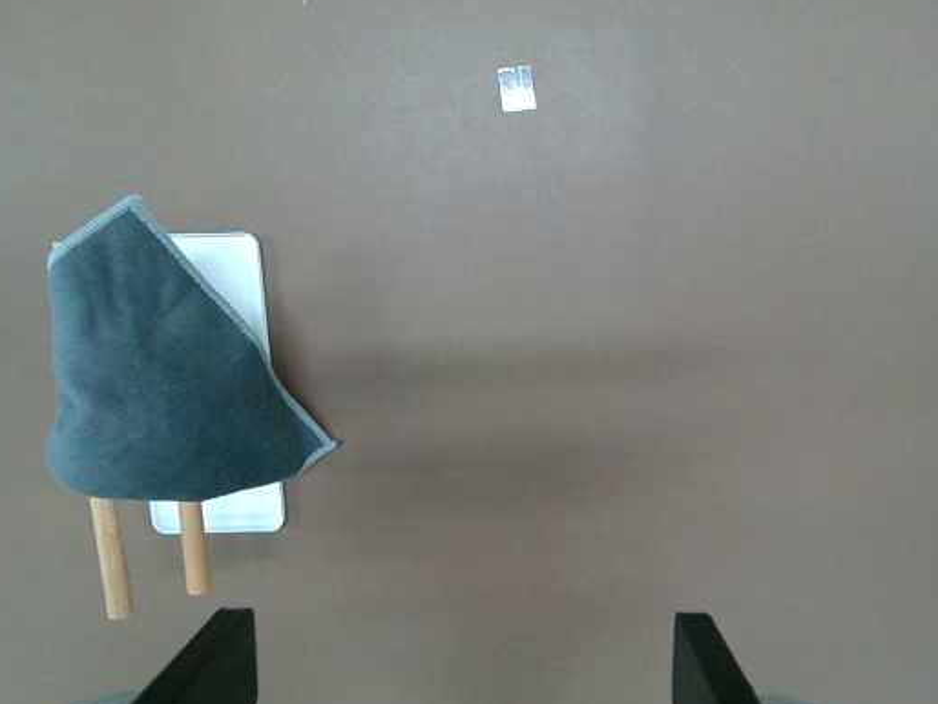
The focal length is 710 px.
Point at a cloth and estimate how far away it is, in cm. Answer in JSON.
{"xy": [176, 409], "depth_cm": 44.6}
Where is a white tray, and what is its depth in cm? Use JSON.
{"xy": [229, 263], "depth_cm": 54.0}
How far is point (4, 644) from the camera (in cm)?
60.8
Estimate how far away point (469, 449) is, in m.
0.578
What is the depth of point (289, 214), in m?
0.538
